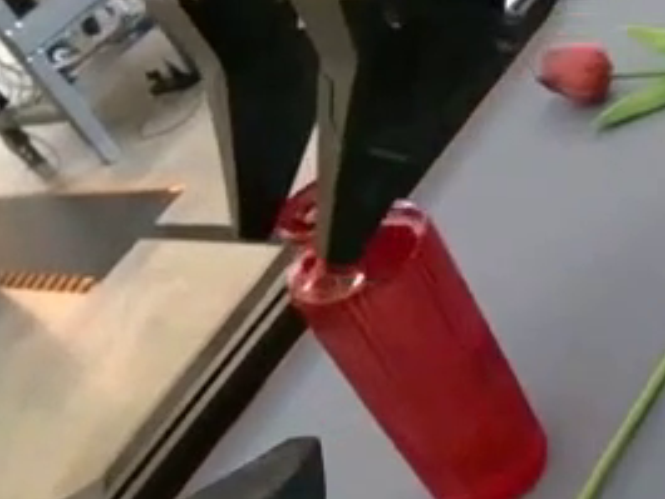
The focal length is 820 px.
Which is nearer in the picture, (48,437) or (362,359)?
(362,359)

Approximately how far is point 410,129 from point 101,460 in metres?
1.855

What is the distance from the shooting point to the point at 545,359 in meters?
0.343

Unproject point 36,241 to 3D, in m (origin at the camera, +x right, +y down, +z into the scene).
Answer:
(-1.015, -0.015, 3.079)

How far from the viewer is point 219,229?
2.489 metres

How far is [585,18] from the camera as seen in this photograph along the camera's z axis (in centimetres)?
56.3

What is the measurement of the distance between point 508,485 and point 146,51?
12.704 ft

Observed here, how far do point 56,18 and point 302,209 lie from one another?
3221 millimetres

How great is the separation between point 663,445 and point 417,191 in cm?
25.4

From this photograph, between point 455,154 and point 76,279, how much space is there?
7.730ft

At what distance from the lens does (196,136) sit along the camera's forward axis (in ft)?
10.272

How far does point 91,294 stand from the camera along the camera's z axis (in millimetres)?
2580

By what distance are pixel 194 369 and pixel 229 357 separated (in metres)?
1.615

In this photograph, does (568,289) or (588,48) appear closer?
(568,289)

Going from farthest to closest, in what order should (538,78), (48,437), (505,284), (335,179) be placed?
(48,437)
(538,78)
(505,284)
(335,179)

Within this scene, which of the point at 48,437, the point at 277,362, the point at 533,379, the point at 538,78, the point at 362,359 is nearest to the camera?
the point at 362,359

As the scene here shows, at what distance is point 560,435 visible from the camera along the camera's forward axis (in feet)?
1.014

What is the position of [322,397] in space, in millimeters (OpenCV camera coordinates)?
(-4, 73, 400)

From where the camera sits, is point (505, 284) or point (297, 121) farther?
point (505, 284)

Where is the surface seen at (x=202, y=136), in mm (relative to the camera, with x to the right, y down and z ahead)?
(-449, -397, 3106)

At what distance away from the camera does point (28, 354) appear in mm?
2476

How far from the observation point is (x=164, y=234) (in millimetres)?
2636

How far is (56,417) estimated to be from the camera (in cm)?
215.0
